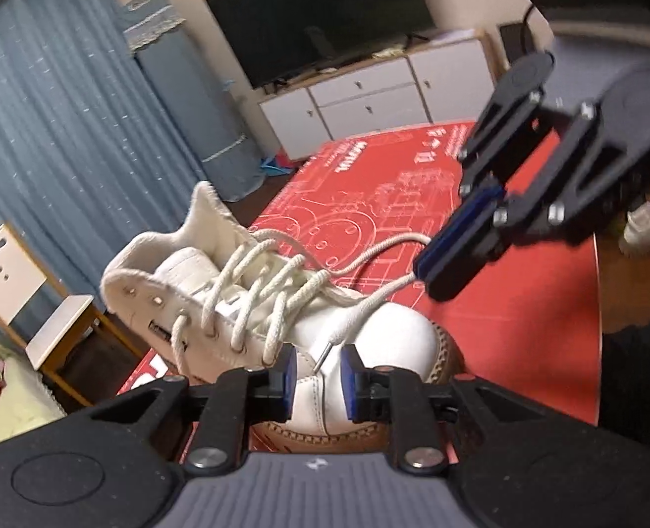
[request] How much is the distance from the red mat located at [513, 313] to the surface at [466, 240], in centimetres?
[reply] Between the red mat located at [513, 313] and the surface at [466, 240], the distance is 9.7 cm.
[request] Which is closer to where the photo was taken from, the surface at [442, 56] or the red mat located at [513, 313]?
[reply] Looking at the surface at [442, 56] and the red mat located at [513, 313], the camera sits closer to the red mat located at [513, 313].
[request] Please estimate how far the surface at [140, 105] lies from the surface at [548, 5]. Give it in centimetres.
[reply] From the surface at [140, 105] to the surface at [548, 5] it is 271.9 cm.
[request] What's the camera's distance to the surface at [167, 163], in centimetres?
[reply] The surface at [167, 163] lies at roughly 244.7 cm from the camera.
